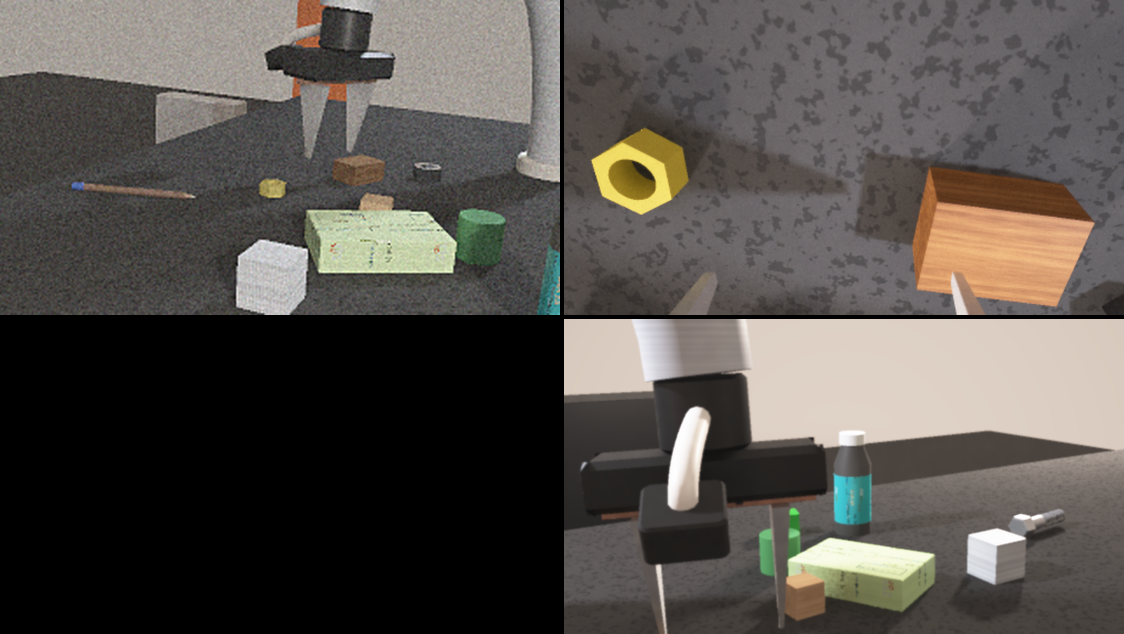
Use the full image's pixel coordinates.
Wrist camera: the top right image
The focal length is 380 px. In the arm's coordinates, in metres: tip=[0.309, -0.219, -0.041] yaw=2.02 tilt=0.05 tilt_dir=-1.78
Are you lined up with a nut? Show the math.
Nut: pixel (631, 181)
Going straight down, the gripper lands at: (845, 206)
Error right in the picture ≈ -0.082 m
Error up in the picture ≈ 0.013 m
Picture right, in the arm's axes = (cos(yaw), sin(yaw)) = (cos(2.02), sin(2.02)) = (-0.434, 0.901)
Picture up, in the arm's axes = (-sin(yaw), cos(yaw)) = (-0.901, -0.434)
Move = error right × picture right + error up × picture up = -0.082 × (-0.434, 0.901) + 0.013 × (-0.901, -0.434) = (0.024, -0.080) m
New position = tip + move = (0.309, -0.219) + (0.024, -0.080) = (0.333, -0.299) m
Distance to move = √(0.024² + (-0.080)²) = 0.084 m
Lined up (within 0.02 m)? 0.084 ≥ 0.02, so no
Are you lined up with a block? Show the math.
Block: pixel (998, 236)
Going straight down, the gripper lands at: (845, 206)
Error right in the picture ≈ 0.054 m
Error up in the picture ≈ 0.006 m (as if seen from straight overhead; perspective puts the point's pixel below the landing spot)
Picture right, in the arm's axes = (cos(yaw), sin(yaw)) = (cos(2.02), sin(2.02)) = (-0.434, 0.901)
Picture up, in the arm's axes = (-sin(yaw), cos(yaw)) = (-0.901, -0.434)
Move = error right × picture right + error up × picture up = 0.054 × (-0.434, 0.901) + 0.006 × (-0.901, -0.434) = (-0.029, 0.046) m
New position = tip + move = (0.309, -0.219) + (-0.029, 0.046) = (0.280, -0.173) m
Distance to move = √((-0.029)² + 0.046²) = 0.054 m
Lined up (within 0.02 m)? 0.054 ≥ 0.02, so no
